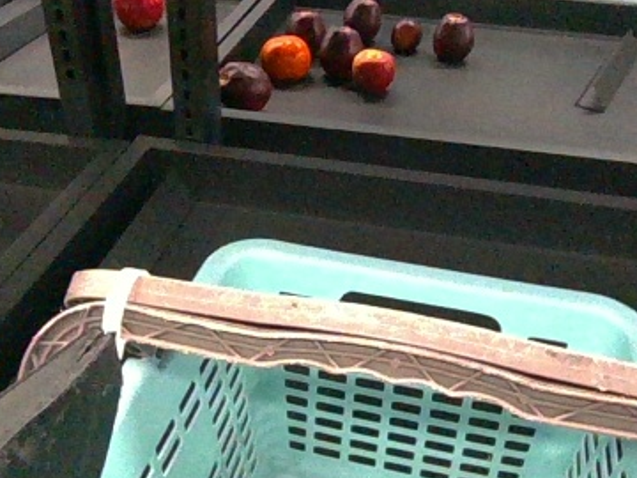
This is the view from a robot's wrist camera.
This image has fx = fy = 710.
Is 7.4 cm more than the distance from the fingertips to the handle at pixel [517, 374]?
no
